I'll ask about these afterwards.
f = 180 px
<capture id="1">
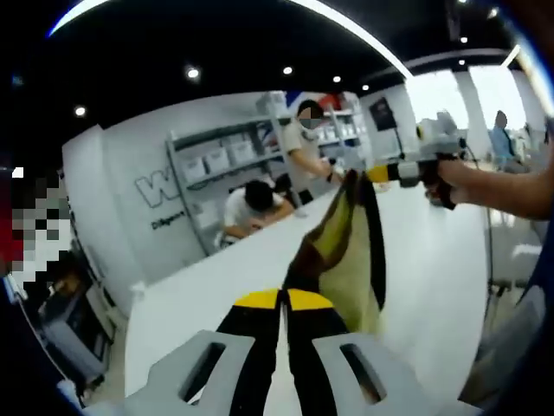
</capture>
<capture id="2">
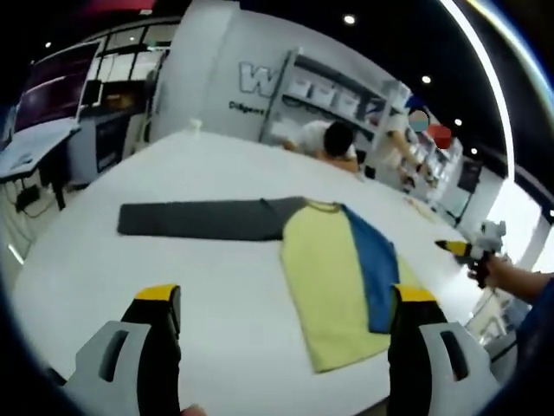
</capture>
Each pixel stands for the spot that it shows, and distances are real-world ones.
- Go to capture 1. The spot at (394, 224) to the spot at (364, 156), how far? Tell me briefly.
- I get 4.24m.
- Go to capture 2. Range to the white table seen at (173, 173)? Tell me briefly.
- That's 0.46m.
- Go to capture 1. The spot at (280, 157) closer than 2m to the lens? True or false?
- False
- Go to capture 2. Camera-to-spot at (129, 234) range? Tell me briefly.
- Roughly 0.26m from the viewpoint.
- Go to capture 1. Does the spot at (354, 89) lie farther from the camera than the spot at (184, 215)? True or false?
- True
